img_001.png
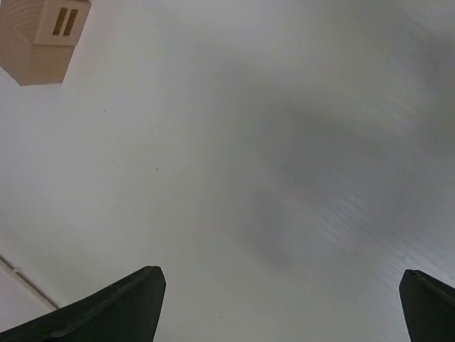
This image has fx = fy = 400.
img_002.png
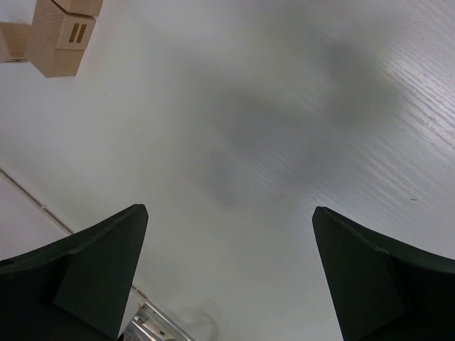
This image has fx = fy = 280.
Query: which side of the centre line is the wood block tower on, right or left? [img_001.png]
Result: left
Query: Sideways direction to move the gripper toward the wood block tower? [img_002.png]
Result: left
